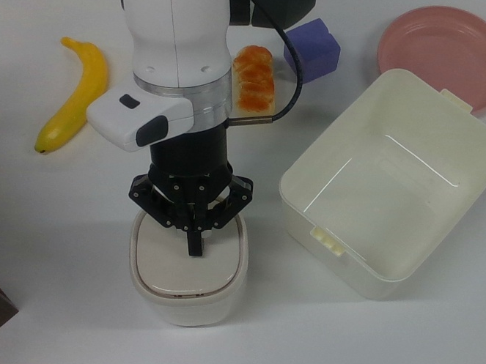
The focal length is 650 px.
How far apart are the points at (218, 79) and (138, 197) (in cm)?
17.2
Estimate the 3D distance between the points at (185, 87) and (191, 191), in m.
0.142
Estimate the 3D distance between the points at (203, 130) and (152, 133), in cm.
6.4
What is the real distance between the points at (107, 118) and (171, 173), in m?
0.091
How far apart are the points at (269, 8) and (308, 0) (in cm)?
3.9
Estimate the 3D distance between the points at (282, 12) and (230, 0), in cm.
5.0
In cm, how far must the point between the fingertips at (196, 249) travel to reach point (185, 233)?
3.3
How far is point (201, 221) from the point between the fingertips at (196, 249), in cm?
5.5
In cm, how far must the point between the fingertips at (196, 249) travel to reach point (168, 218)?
6.2
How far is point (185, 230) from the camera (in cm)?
69.4
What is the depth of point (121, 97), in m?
0.569
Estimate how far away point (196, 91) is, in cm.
55.8
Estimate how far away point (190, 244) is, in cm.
70.8
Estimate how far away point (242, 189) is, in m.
0.667
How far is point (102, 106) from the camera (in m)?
0.567
